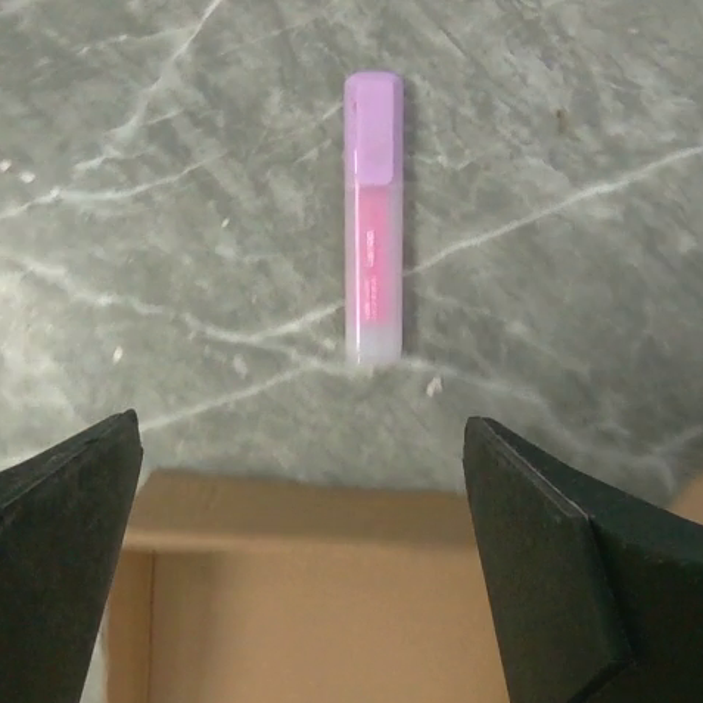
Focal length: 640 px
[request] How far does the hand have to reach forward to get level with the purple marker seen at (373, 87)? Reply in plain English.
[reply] Ignoring sideways offset, the purple marker seen at (373, 87) is ahead of the fingertips along the gripper's axis by 15.6cm.
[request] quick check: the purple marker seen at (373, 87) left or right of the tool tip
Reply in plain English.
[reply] In the photo, the purple marker seen at (373, 87) is found to the right of the gripper.
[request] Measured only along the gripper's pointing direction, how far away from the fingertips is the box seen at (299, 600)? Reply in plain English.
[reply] To be level with the box seen at (299, 600), the gripper must still advance 2.1cm.
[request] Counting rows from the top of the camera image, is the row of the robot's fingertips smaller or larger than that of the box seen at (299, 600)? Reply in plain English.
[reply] The row number is smaller for the robot's fingertips.
